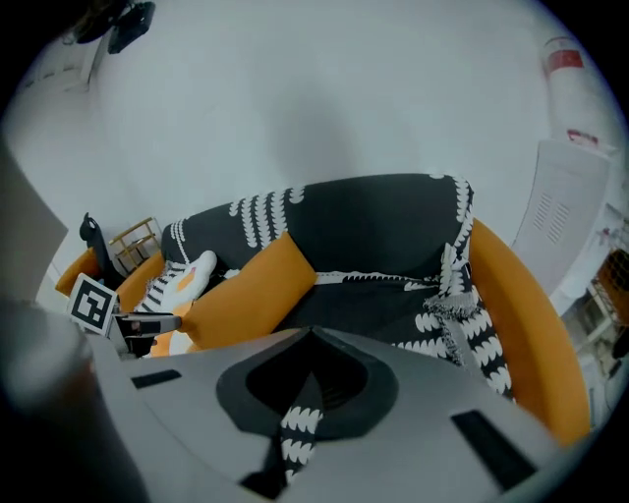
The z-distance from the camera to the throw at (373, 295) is 37.9 cm.
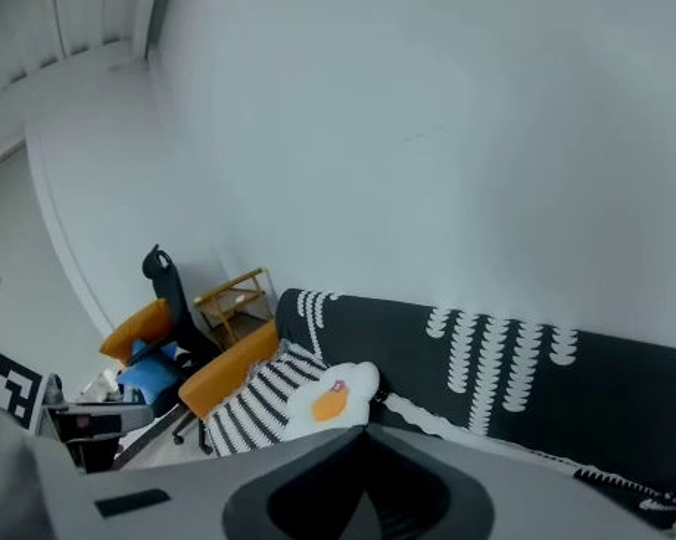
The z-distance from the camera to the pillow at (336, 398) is 56.4 cm.
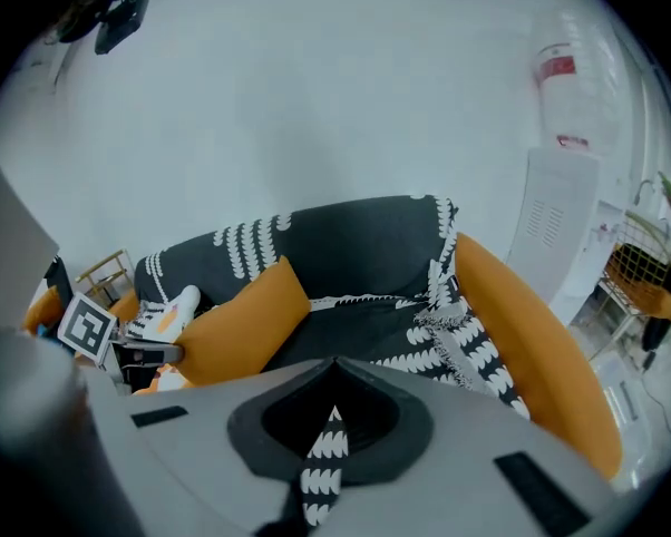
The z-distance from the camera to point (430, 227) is 41.5 cm.
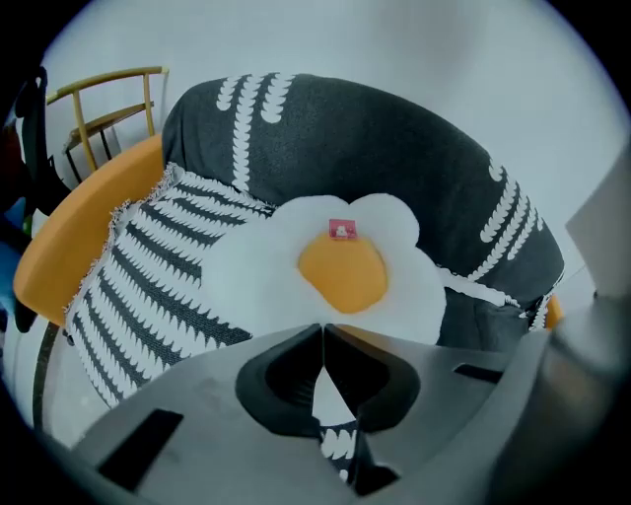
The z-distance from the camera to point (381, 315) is 15.1 cm.
